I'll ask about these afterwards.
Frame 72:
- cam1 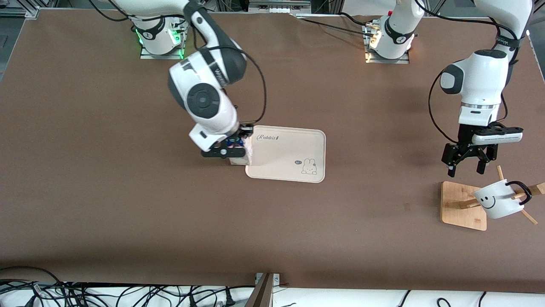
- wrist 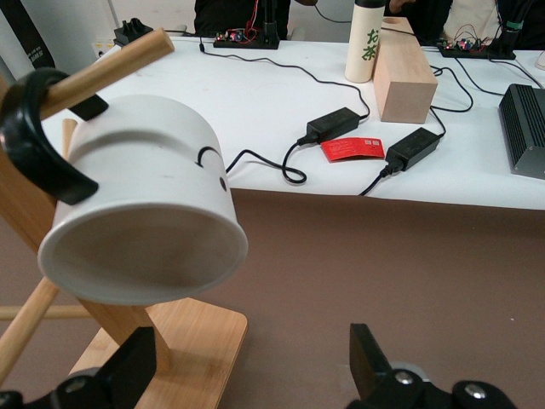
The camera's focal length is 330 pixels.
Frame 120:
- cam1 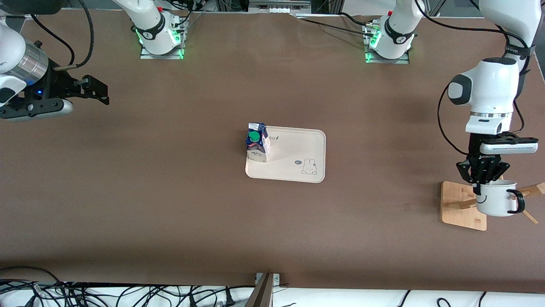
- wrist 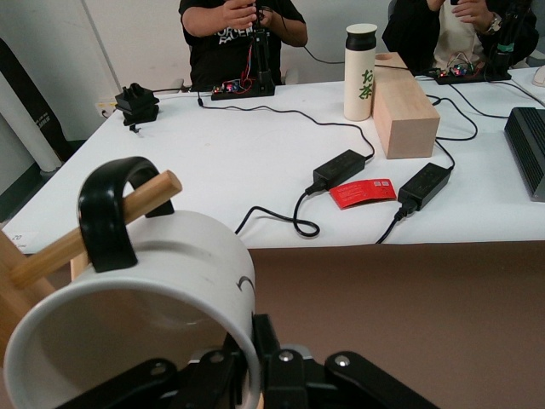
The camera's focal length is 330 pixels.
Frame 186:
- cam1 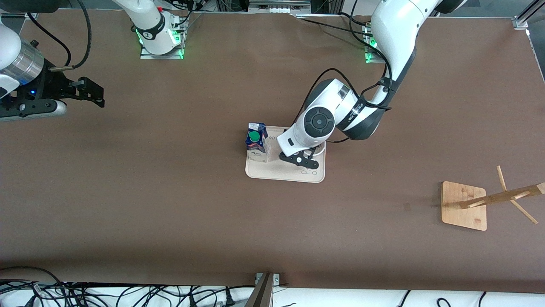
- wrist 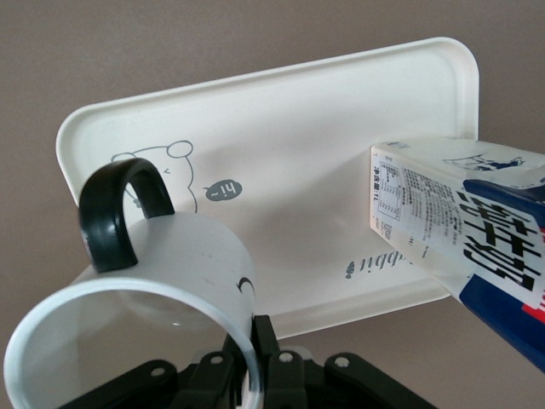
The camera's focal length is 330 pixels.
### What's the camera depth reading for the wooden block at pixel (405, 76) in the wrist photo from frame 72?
66.6 cm

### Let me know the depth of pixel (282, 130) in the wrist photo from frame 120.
84.8 cm

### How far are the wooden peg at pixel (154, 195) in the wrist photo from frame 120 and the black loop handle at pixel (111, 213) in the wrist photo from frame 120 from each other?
1.6 cm

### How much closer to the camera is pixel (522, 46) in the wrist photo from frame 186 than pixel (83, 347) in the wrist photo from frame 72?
12.9 cm

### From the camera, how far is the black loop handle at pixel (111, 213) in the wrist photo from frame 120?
11.6 cm

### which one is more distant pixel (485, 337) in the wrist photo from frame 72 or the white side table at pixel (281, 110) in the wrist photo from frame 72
the white side table at pixel (281, 110) in the wrist photo from frame 72

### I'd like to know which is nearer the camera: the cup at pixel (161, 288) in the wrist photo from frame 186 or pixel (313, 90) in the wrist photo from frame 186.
the cup at pixel (161, 288) in the wrist photo from frame 186

